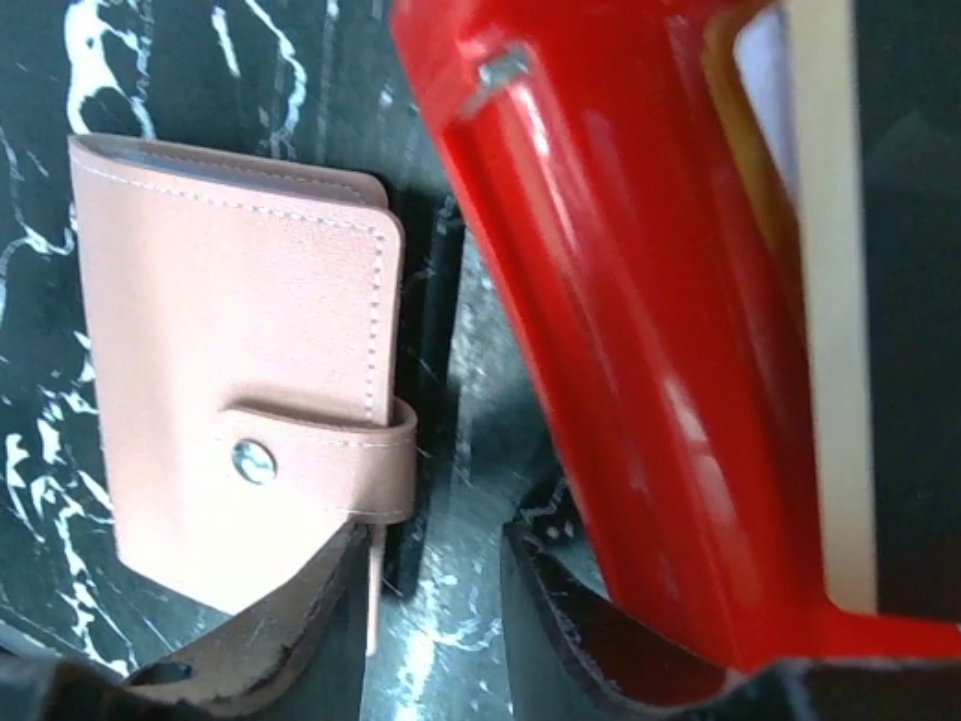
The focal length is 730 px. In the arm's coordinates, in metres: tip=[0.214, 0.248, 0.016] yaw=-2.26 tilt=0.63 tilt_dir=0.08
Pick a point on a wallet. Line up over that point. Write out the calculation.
Wallet: at (240, 275)
Spot straight below the gripper: (457, 524)
Gap right in the image: about -0.033 m
Gap up in the image: about 0.054 m
Image right, in the arm's axes = (cos(yaw), sin(yaw)) = (cos(-2.26), sin(-2.26)) = (-0.636, -0.772)
Image up, in the arm's axes = (-sin(yaw), cos(yaw)) = (0.772, -0.636)
Move = gap right * image right + gap up * image up = -0.033 * (-0.636, -0.772) + 0.054 * (0.772, -0.636) = (0.063, -0.009) m
New position = tip + move = (0.214, 0.248) + (0.063, -0.009) = (0.277, 0.239) m
Distance to move = sqrt(0.063^2 + (-0.009)^2) = 0.064 m
Already lined up (within 0.02 m)? 0.064 >= 0.02, so no
